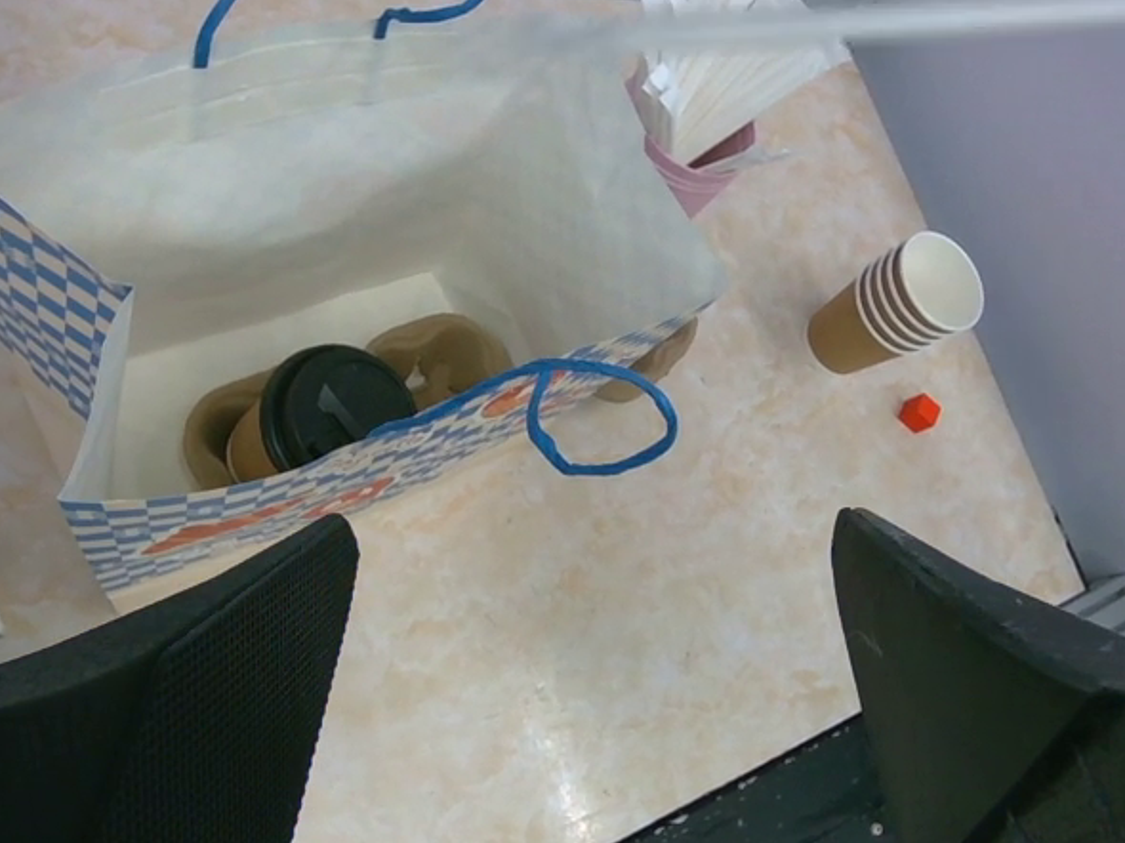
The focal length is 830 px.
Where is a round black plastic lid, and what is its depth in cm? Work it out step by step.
Location: (334, 393)
Edges: (261, 427), (389, 368)
Span in pixels = √((389 − 261)² + (427 − 368)²) = 141 px
Actual span ≈ 7.6 cm
Depth = focal length × actual span / span in pixels = 830 × 7.6 / 141 = 44.7 cm
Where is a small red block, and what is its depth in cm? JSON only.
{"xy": [920, 412], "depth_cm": 79.2}
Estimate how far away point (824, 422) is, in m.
0.762
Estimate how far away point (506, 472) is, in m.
0.608
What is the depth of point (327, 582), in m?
0.133
